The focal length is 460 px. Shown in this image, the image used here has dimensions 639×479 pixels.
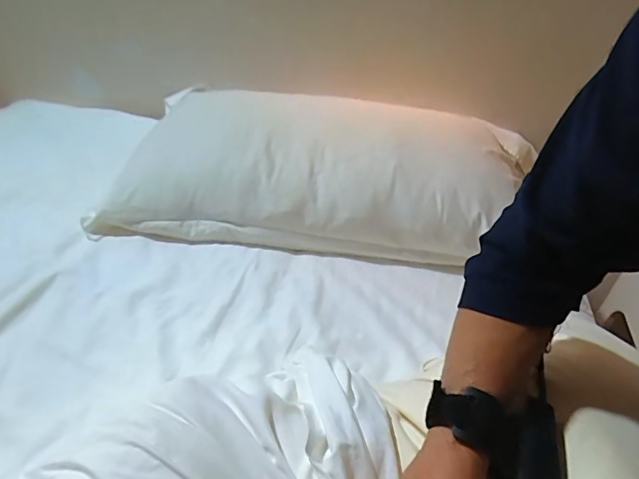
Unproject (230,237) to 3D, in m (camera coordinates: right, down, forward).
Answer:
(-0.149, -0.004, 0.767)

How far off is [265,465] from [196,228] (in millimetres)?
496

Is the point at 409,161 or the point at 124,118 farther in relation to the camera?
the point at 124,118

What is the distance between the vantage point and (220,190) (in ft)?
2.60

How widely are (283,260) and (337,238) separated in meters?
0.10

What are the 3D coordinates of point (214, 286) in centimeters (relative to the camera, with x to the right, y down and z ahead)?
(-15.7, 7.1, 68.7)

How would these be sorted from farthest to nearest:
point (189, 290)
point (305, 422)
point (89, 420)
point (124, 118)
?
1. point (124, 118)
2. point (189, 290)
3. point (89, 420)
4. point (305, 422)

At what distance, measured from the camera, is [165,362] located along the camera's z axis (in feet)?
1.90

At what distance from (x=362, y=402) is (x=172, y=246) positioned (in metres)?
0.49

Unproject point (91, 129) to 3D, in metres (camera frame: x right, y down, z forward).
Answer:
(-0.508, -0.247, 1.020)

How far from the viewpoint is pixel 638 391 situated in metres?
0.39

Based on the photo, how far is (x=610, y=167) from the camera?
0.25m

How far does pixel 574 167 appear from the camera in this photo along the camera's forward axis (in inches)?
10.88

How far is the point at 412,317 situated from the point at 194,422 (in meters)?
0.41

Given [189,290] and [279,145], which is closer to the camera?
[189,290]

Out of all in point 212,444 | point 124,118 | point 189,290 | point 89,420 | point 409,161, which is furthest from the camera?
point 124,118

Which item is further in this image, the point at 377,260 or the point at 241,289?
the point at 377,260

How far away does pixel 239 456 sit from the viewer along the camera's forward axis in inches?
12.63

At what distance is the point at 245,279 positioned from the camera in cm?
70.8

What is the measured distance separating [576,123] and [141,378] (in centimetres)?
52.5

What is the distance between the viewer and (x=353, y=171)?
757mm

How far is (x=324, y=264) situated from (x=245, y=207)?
0.558ft

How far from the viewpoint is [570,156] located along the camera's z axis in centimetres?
28.2
